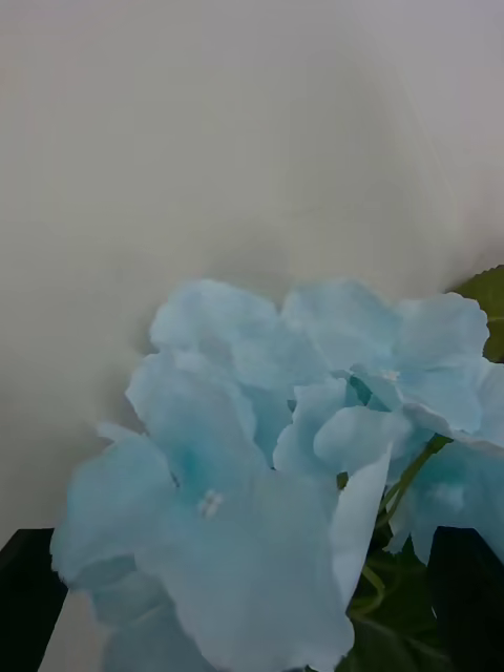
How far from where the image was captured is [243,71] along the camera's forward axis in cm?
12.7

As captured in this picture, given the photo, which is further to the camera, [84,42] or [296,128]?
[296,128]

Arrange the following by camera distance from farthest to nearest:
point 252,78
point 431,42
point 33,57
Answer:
point 431,42, point 252,78, point 33,57

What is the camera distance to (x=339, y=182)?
152 millimetres

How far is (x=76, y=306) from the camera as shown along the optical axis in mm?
122

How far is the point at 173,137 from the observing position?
0.123 metres

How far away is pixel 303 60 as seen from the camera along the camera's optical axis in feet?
0.443

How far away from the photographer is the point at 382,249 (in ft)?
0.551

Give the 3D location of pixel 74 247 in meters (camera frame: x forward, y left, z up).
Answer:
(0.118, 0.051, 0.026)

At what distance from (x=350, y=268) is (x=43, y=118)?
0.372 feet

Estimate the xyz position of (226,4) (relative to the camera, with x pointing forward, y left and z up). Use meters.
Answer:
(0.121, 0.007, 0.099)

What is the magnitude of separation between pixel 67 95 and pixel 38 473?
111mm

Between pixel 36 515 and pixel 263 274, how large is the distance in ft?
0.359

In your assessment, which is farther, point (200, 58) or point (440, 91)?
point (440, 91)

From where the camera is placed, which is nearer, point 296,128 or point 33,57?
point 33,57

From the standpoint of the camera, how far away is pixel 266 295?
14.9 centimetres

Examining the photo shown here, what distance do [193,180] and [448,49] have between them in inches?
4.67

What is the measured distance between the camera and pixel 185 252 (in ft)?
0.436

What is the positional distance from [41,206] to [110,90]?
1.47 inches

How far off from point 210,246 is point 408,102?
98 millimetres

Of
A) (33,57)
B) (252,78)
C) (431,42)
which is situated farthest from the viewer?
(431,42)

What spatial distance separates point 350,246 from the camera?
0.160 meters

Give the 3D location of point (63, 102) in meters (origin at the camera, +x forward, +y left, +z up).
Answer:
(0.109, 0.050, 0.063)
